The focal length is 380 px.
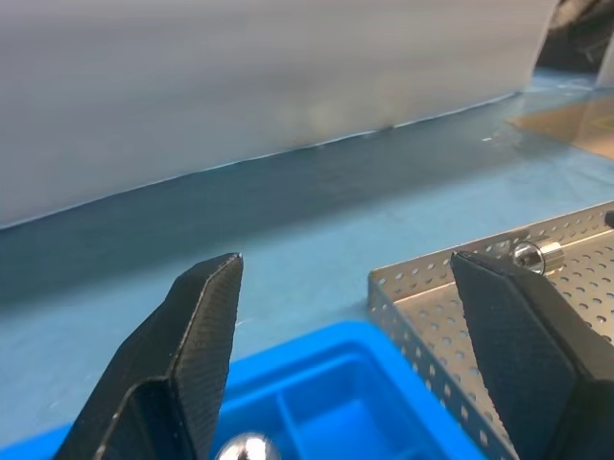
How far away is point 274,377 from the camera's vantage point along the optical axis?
19.8 cm

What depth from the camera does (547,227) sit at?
337 millimetres

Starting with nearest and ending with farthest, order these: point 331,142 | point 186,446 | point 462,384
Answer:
1. point 186,446
2. point 462,384
3. point 331,142

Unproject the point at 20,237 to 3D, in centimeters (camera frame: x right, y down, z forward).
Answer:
(-33.1, 0.7, 42.3)

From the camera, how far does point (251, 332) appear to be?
0.943ft

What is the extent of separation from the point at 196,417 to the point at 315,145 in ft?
1.828

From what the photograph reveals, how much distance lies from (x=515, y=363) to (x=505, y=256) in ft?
0.953

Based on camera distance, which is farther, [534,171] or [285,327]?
[534,171]

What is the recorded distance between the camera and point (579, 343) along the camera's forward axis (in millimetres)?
62

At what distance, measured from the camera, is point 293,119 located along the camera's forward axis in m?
0.553

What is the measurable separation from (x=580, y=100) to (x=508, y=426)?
2.814 feet

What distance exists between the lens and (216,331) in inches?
3.17

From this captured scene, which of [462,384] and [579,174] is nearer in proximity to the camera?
[462,384]

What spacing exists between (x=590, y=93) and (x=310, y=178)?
654mm

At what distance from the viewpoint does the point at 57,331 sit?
300mm

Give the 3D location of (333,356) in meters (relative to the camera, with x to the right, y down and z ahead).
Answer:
(0.014, 0.070, 0.206)

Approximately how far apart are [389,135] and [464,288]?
1.831 feet

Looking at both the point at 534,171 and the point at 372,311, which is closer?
the point at 372,311

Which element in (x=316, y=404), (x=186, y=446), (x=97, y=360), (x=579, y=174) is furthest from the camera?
(x=579, y=174)

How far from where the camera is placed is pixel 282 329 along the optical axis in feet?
0.945

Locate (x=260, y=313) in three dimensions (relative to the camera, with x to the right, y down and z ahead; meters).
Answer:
(-0.038, 0.067, 0.303)

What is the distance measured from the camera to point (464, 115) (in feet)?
2.240
